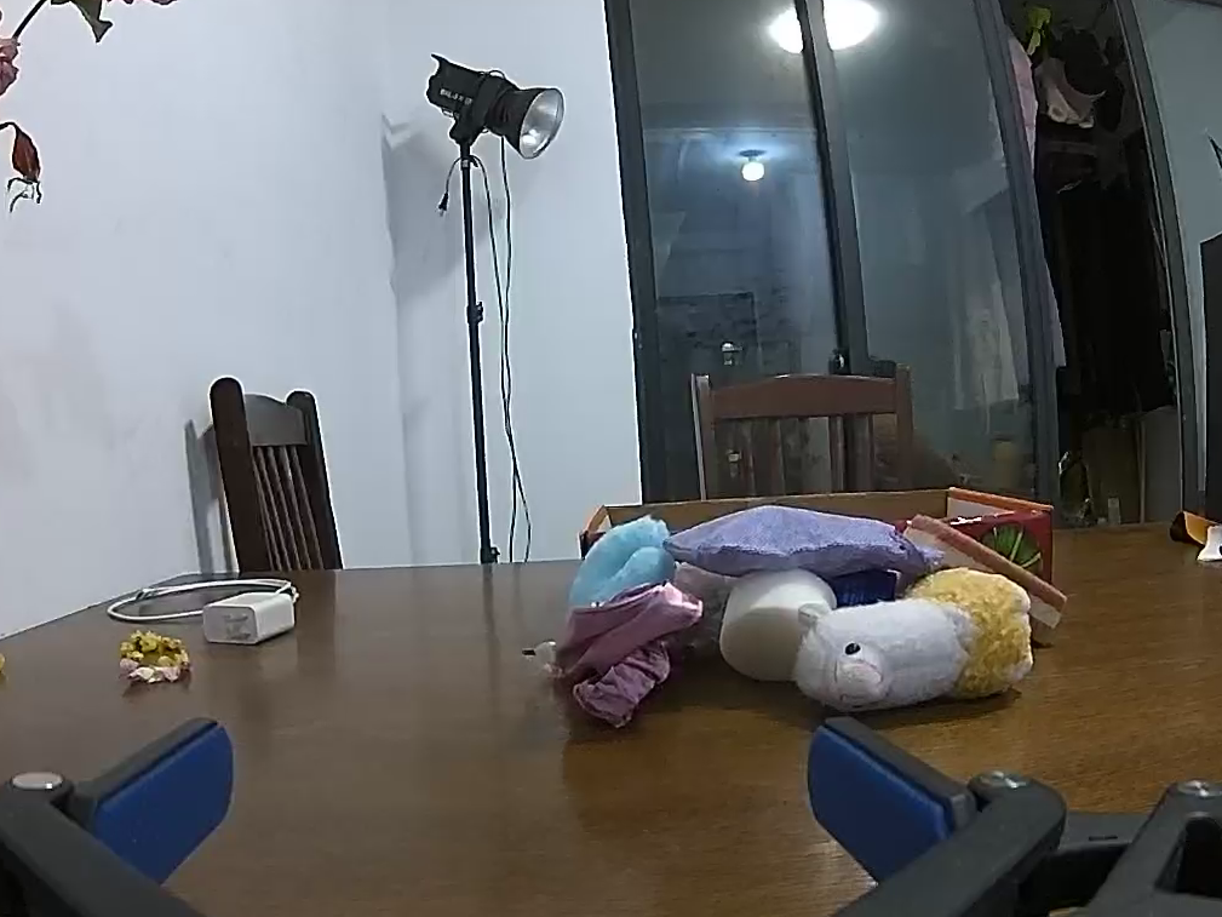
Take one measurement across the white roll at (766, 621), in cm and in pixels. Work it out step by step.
Real size ~ 5.9 cm
Edge pixels: (739, 671), (797, 569)
Size in the image = sqrt((797 - 739)**2 + (671 - 569)**2) = 117 px
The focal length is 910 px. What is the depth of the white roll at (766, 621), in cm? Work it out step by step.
Depth = focal length * real size / size in the image = 910 * 5.9 / 117 = 45.9 cm
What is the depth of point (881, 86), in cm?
222.2
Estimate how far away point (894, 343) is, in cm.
229.5
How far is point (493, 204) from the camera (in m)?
2.196
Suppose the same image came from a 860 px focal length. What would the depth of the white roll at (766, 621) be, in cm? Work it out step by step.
Depth = focal length * real size / size in the image = 860 * 5.9 / 117 = 43.4 cm
